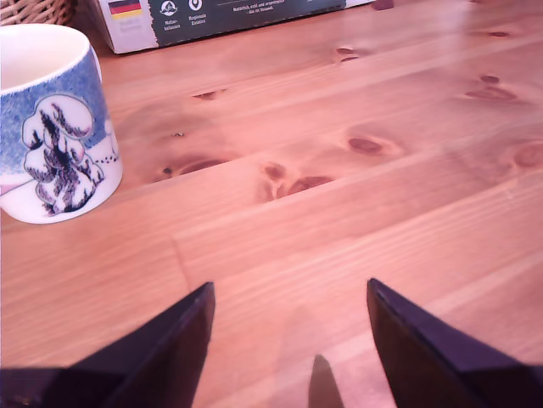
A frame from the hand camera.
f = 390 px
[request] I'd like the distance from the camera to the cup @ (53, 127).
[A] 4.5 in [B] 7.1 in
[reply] [B]
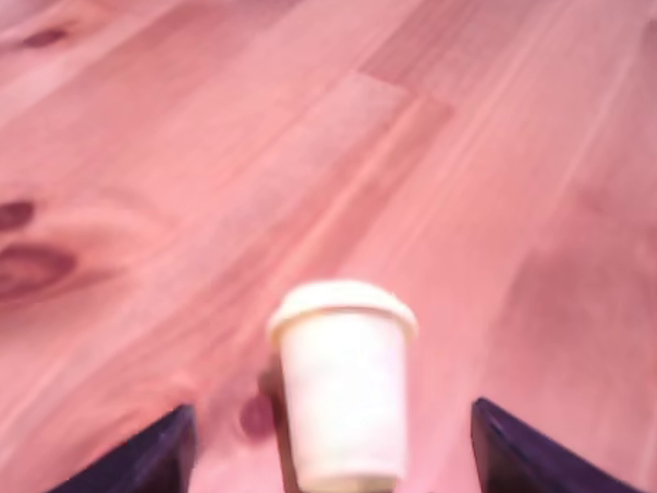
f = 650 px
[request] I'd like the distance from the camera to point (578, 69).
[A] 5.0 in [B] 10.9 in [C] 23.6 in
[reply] [B]
